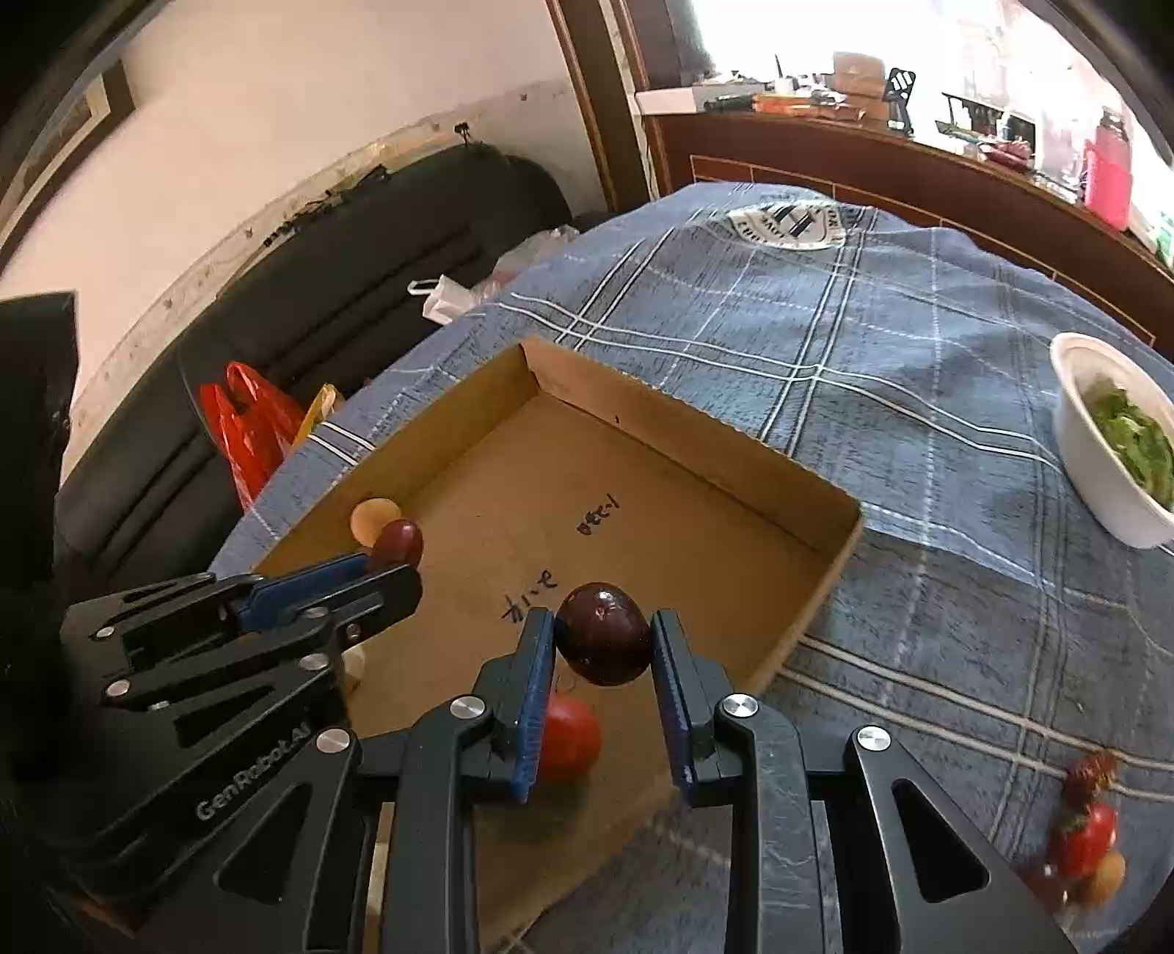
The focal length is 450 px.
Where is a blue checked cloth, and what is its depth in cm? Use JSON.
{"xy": [894, 395], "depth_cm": 20.5}
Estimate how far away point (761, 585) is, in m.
0.166
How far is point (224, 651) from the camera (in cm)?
7.4
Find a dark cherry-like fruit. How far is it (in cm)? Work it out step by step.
Location: (601, 627)
Edges: (572, 591), (634, 679)
Size in the image = sqrt((634 - 572)**2 + (679 - 591)**2) = 108 px
Actual size ~ 2.8 cm
Distance from the camera = focal length * actual size / size in the image = 450 * 2.8 / 108 = 11.7 cm
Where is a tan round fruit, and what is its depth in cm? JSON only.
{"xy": [373, 514], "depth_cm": 21.2}
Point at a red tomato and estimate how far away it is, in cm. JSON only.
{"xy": [569, 756], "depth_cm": 12.3}
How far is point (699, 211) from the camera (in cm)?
36.4
